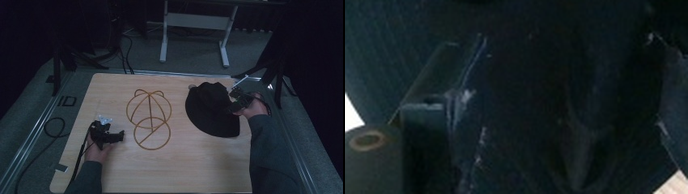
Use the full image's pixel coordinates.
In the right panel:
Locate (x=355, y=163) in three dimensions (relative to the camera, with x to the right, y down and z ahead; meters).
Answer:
(-0.025, 0.010, 0.068)

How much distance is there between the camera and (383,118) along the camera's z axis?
0.687ft

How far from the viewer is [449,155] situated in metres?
0.08

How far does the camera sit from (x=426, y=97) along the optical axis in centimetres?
8.0

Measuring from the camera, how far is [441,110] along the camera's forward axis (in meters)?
0.08

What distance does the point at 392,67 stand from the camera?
0.20m

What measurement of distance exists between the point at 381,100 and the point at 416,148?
0.451ft

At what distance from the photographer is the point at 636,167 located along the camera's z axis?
214mm

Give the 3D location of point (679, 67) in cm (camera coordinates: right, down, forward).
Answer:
(3.9, -0.7, 10.0)

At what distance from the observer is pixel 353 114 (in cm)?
21.6

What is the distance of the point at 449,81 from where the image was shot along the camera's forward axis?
0.283ft

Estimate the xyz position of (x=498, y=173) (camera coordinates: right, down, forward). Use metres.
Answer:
(-0.008, 0.035, 0.204)

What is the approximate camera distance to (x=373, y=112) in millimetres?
211
